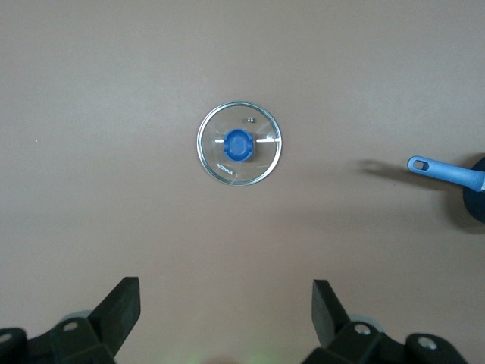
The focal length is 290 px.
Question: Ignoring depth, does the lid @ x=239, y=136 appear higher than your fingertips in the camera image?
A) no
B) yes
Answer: B)

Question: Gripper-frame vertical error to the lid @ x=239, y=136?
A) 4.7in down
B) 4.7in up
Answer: B)

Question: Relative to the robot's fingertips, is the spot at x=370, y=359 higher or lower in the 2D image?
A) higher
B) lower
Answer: B)

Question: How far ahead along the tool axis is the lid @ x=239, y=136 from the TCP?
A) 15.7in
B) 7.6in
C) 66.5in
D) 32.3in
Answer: A)

